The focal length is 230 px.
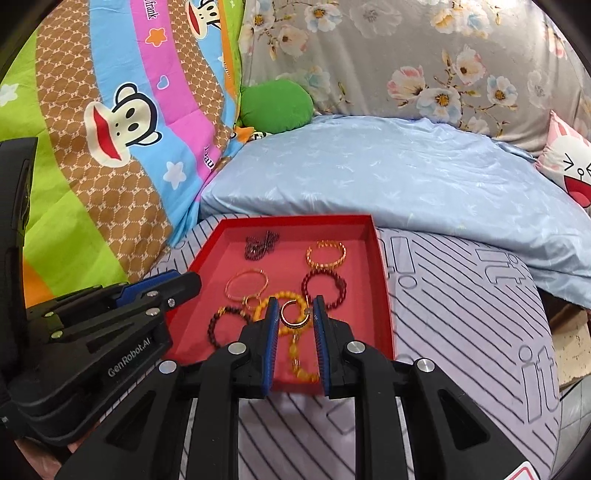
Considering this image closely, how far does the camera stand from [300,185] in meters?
0.44

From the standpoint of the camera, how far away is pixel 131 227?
13.10 inches

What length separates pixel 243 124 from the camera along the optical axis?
84.8 centimetres

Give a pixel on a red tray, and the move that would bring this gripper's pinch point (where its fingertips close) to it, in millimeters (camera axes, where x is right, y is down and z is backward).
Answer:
(384, 295), offset (88, 11, -86)

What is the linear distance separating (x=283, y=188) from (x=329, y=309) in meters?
0.27

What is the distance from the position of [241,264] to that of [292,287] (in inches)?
3.75

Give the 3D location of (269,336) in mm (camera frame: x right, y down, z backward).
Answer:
(-11, 36, -88)

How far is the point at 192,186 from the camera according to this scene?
475 mm

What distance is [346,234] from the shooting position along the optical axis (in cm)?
34.5

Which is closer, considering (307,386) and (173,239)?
(307,386)

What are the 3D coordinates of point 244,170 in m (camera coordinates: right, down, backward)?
(-0.134, -0.201, -0.554)

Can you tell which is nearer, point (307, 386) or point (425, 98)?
point (307, 386)

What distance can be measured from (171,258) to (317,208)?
0.28 meters

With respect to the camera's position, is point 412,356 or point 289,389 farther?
point 412,356

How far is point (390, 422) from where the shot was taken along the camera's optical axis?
4.4cm

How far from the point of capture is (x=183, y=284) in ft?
0.44

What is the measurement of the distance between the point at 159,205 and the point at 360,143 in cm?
58.5

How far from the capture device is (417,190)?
39.4 centimetres
